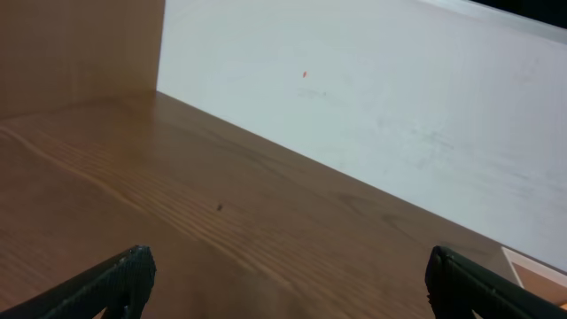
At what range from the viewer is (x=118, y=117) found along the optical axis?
553 millimetres

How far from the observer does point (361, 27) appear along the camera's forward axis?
52.5 cm

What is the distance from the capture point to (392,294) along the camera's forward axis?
37.2cm

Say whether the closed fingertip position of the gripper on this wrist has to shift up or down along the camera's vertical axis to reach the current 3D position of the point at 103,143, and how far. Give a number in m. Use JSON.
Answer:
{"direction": "up", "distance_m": 0.062}

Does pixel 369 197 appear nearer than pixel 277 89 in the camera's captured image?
Yes

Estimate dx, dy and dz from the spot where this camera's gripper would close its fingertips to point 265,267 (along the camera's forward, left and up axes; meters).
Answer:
(0.253, 0.024, -0.095)

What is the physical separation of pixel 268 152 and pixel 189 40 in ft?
1.042

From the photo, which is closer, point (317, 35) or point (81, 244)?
point (81, 244)

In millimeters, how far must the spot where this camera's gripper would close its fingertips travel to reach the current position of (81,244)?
302

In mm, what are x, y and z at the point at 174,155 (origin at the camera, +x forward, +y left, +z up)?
(497, 193, 9)

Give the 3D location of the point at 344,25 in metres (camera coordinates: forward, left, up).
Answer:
(0.533, -0.108, 0.252)

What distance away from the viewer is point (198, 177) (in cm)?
46.3

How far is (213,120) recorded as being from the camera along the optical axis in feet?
2.207

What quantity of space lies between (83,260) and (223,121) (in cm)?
44.3

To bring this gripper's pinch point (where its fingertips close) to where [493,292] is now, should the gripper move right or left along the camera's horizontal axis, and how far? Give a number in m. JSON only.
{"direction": "right", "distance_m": 0.048}

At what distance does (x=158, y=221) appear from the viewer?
36.0cm

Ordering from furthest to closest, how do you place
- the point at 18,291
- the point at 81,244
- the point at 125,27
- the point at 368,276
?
1. the point at 125,27
2. the point at 368,276
3. the point at 81,244
4. the point at 18,291

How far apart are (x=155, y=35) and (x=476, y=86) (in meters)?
0.671

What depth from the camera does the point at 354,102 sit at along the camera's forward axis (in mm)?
575

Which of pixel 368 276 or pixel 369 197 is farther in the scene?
pixel 369 197

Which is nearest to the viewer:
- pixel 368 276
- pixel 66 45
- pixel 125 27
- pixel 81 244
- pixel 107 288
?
pixel 107 288

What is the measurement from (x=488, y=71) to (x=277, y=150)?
1.361 feet

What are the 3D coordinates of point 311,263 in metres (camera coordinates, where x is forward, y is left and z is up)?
(0.376, -0.033, -0.135)

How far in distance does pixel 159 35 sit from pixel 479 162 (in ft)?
2.416

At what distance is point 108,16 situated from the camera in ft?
1.763

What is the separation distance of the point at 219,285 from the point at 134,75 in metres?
0.540

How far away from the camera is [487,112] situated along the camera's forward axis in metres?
0.505
